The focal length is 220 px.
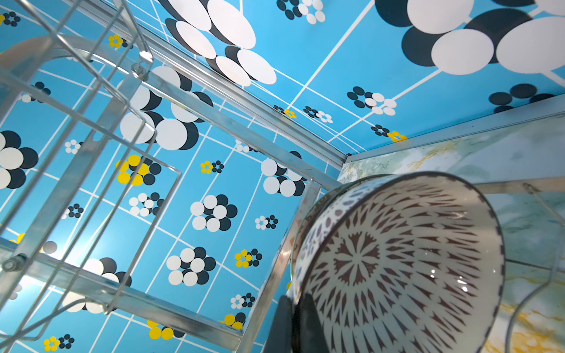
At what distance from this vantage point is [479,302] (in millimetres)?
119

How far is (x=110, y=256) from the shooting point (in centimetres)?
56.8

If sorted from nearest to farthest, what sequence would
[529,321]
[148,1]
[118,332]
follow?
[529,321] < [148,1] < [118,332]

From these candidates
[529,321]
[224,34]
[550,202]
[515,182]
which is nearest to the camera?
[529,321]

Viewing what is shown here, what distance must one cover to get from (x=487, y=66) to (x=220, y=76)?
532mm

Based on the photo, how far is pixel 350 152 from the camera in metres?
0.59

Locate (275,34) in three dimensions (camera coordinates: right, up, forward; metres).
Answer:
(-0.011, 0.204, 0.349)

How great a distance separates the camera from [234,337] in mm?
196

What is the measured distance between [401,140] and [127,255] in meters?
0.69

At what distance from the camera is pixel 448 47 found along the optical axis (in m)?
0.23

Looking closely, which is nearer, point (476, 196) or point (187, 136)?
point (476, 196)

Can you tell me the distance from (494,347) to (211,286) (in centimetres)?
58.9

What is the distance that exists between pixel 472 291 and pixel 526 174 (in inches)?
5.49

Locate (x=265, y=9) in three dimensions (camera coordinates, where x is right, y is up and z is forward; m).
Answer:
(-0.024, 0.218, 0.317)

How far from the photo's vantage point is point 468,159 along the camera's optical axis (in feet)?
0.83

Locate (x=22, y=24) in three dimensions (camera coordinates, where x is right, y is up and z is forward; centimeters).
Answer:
(-61.1, 33.2, 54.3)

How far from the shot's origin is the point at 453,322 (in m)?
0.12

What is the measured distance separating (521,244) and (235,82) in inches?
22.75

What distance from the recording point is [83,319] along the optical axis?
1.822ft

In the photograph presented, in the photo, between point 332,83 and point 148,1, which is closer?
point 332,83

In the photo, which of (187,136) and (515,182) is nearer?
(515,182)

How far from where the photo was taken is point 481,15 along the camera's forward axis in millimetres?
193

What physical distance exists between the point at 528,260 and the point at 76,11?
2.979 feet
